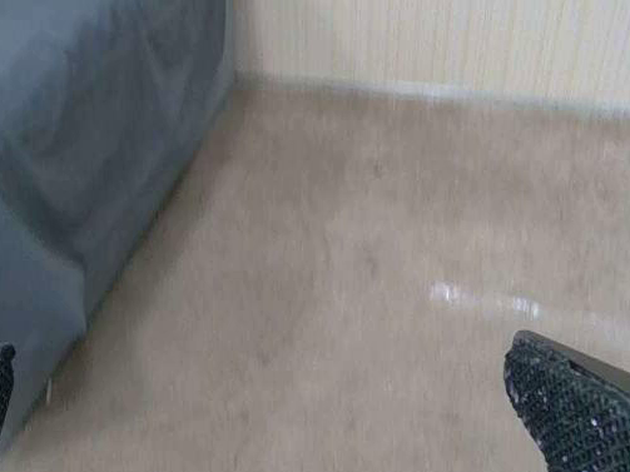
Need depth of the point at (261, 29) from the camera. (in millimetres) No need to be exact.

About 1149 millimetres.

distance camera the point at (226, 397)
(in millimetres) No need to be exact.

It's 681 millimetres away.

Estimate depth: the point at (454, 55). (in millimetres) No need to be exact.

The depth is 1098 millimetres.

For this image, determine the depth of the point at (489, 402). (in millimetres) No need to be exact.

695 millimetres.

How far does the point at (224, 19) lie from the point of view of this shot (millimetres)? No need to be exact.

Around 1004 millimetres.

Check which of the point at (283, 139) and the point at (35, 147) is farther from the camera.

I'd go with the point at (283, 139).

dist the point at (261, 29) to the point at (35, 147) (millimetres)? No need to be exact.

About 667 millimetres, straight-line.

